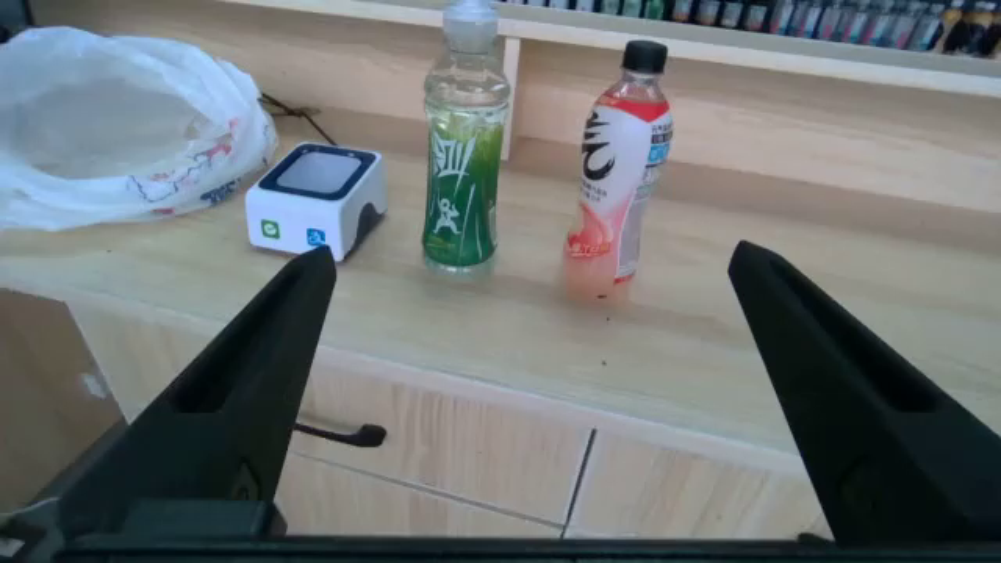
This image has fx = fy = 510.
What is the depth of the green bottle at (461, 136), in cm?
39.3
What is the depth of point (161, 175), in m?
0.502
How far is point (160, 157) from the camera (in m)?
0.661
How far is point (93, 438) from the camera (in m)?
1.355
